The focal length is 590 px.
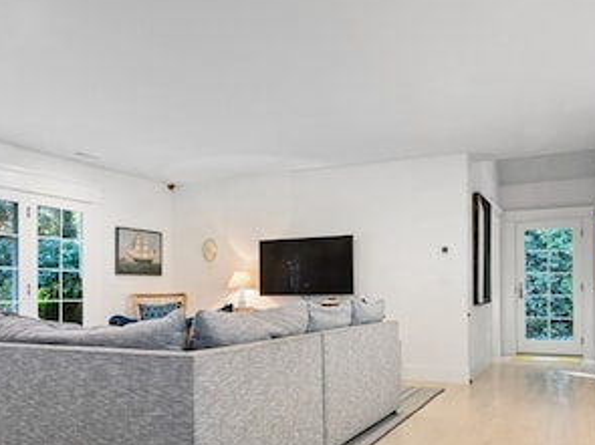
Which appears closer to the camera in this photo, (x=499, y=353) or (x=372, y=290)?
(x=372, y=290)

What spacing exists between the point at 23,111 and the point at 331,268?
353 cm

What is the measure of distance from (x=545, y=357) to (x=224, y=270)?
15.0ft

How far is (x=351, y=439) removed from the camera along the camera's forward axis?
358cm

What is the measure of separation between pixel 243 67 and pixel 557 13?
5.80 ft

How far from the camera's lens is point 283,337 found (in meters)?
2.93

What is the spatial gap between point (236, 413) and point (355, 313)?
1.75m

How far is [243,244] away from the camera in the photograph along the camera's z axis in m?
7.31

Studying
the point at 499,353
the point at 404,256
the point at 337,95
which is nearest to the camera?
the point at 337,95

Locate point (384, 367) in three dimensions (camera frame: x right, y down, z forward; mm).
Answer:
(603, 1033, 4109)

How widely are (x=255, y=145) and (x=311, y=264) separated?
1.64 meters

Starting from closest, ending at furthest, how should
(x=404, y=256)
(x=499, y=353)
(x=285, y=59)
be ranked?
(x=285, y=59) < (x=404, y=256) < (x=499, y=353)

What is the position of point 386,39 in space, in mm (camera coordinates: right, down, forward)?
(483, -1003, 3465)

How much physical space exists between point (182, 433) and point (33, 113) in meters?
3.55

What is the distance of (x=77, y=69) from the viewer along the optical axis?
12.5 feet

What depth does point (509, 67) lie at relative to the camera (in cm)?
395

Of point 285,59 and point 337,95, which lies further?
point 337,95

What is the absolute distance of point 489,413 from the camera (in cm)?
443

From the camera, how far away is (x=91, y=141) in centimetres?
561

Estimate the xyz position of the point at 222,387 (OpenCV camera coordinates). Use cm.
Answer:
(-29, 65, 223)

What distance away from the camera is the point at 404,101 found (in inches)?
181

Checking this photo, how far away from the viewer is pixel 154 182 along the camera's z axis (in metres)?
7.57
